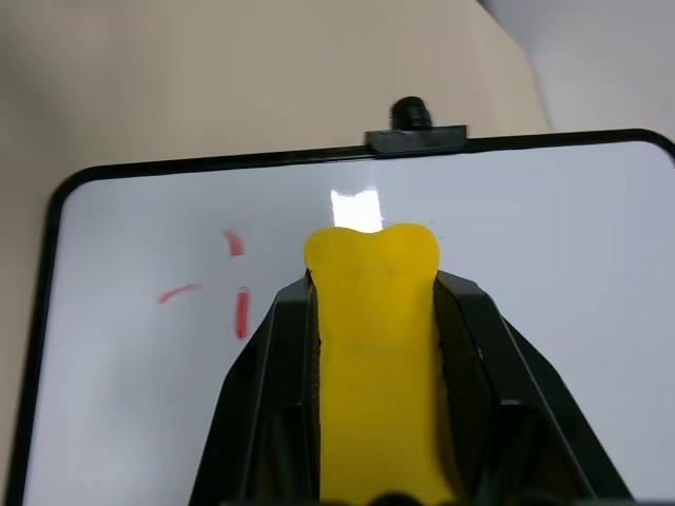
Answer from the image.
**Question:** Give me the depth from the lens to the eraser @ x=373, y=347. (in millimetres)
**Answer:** About 87 mm.

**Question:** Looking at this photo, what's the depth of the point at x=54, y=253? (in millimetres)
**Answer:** 108 mm, roughly.

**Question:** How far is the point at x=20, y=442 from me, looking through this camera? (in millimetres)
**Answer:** Around 91 mm.

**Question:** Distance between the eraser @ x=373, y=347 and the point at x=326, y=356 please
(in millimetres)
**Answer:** About 10 mm.

